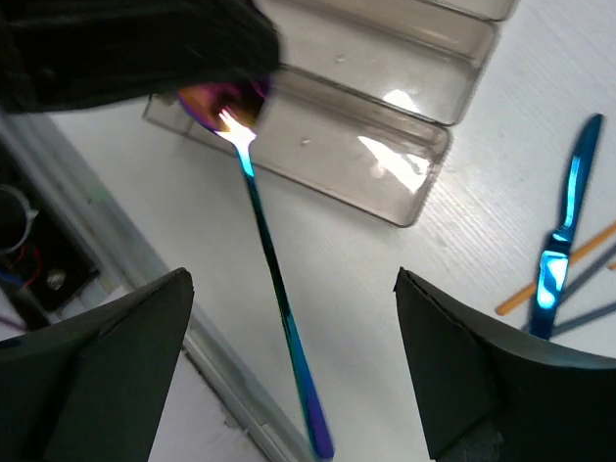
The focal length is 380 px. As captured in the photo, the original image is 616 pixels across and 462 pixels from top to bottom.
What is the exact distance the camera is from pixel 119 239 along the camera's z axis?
0.384 meters

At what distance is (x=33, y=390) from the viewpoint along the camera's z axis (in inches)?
2.50

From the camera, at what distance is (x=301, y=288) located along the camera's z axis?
35.1cm

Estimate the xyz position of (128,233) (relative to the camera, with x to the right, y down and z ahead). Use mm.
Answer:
(-179, 2, 382)

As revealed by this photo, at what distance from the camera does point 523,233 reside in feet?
1.044

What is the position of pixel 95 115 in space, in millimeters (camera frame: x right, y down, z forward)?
(-216, -117, 389)

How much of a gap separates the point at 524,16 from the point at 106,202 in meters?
0.419

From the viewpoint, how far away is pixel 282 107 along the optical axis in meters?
0.354

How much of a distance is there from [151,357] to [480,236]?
28.9cm

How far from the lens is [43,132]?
1.311 ft

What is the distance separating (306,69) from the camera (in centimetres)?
34.8

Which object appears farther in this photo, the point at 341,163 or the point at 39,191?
the point at 39,191

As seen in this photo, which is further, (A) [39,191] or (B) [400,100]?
(A) [39,191]

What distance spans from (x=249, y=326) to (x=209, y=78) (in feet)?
0.886

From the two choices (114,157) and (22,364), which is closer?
(22,364)

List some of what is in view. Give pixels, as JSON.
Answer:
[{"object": "iridescent purple-red spoon", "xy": [265, 249]}, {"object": "clear compartment tray", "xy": [388, 143]}]

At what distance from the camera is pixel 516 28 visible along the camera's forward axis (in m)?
0.320

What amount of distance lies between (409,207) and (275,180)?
0.405 feet
